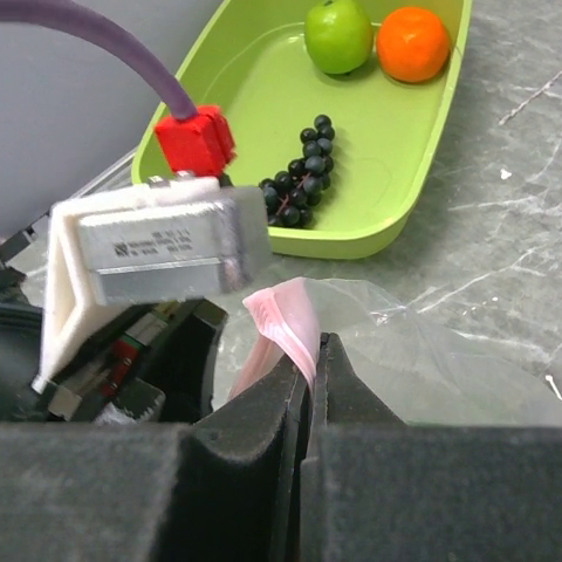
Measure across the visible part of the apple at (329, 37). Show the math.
Actual span: about 7.4 cm
Endpoints: (305, 37), (372, 37)
Apparent span = 372 - 305 = 67 px
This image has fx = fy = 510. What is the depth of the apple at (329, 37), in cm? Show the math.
Depth = focal length * actual span / apparent span = 510 * 7.4 / 67 = 56.3 cm
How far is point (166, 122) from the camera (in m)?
0.157
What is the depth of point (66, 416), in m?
0.136
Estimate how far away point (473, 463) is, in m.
0.032
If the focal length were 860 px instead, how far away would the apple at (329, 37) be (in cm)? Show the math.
Depth = focal length * actual span / apparent span = 860 * 7.4 / 67 = 95.0 cm
